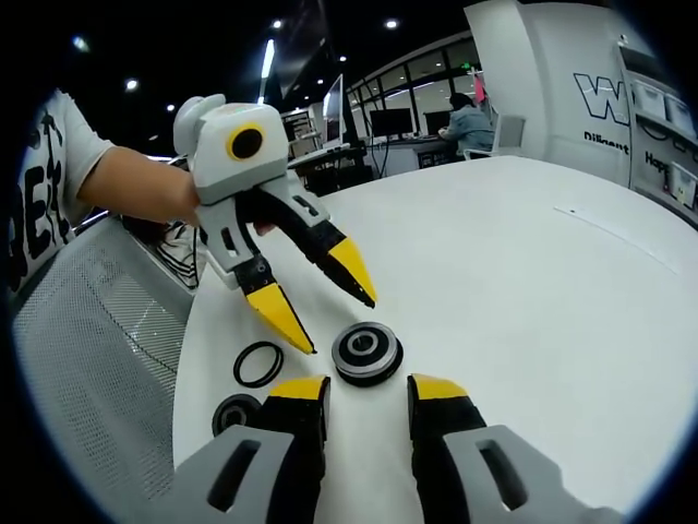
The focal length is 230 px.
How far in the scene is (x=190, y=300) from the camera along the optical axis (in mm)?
296

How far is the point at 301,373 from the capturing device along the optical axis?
0.147 meters

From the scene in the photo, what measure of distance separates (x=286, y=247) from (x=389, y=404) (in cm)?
28.2

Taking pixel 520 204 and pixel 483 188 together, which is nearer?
pixel 520 204

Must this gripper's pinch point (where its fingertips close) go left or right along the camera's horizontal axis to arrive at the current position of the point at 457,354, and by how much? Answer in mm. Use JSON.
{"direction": "right", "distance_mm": 61}

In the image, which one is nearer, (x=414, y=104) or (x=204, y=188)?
(x=204, y=188)

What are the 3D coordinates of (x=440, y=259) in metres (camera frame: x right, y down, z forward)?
(0.085, -0.010, 0.232)

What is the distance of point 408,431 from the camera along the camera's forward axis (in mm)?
99

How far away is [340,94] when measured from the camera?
0.560 metres

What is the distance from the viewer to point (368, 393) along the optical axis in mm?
126

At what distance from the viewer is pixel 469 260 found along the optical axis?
8.62 inches

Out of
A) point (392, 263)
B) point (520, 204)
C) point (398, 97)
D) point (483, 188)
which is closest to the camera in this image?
point (392, 263)

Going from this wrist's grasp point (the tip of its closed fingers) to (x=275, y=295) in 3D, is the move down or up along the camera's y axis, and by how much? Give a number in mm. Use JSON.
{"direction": "up", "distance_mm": 46}

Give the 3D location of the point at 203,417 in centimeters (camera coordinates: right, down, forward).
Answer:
(-11.6, 11.1, 11.6)

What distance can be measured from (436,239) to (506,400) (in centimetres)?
20.6

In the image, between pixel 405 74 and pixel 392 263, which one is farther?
pixel 405 74

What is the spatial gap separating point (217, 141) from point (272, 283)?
99 mm

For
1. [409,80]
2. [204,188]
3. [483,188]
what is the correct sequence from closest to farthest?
[204,188] < [483,188] < [409,80]

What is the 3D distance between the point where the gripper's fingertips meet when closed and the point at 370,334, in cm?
2.6

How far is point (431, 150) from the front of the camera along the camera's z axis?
5.613ft

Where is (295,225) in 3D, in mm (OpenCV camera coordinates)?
(-48, -33, 168)

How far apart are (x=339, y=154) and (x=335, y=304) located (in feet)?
1.956

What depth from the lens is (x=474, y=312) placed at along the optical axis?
160mm

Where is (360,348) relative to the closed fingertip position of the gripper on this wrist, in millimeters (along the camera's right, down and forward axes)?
(-3, -13, 10)

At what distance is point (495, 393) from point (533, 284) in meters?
0.117

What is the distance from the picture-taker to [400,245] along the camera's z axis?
27.4 cm

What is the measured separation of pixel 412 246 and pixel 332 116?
67.4 cm
